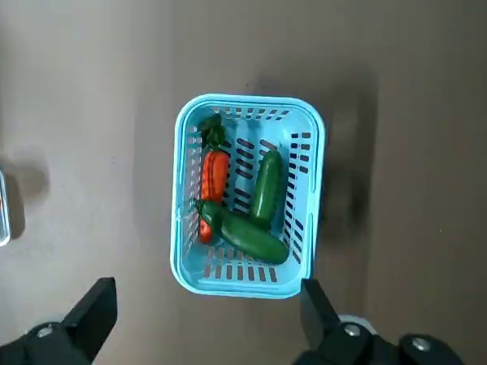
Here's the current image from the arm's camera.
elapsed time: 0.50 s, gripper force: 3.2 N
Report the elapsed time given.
The elapsed time is 0.50 s.

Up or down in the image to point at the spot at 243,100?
Up

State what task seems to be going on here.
A robot or hand-held gripper seems to be placing vegetable-like items into a container or taking them out.

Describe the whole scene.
A light blue plastic basket with slotted sides sits on a plain grey-brown surface, holding an orange carrot-like item and two green cucumber-like items. Black gripper parts show at the bottom left and bottom right, and the edge of another object is partly visible at the left.

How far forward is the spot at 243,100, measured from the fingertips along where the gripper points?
Approximately 271mm

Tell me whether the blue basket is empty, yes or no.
No, the blue basket has items in it.

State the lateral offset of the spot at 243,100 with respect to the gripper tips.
28mm to the right

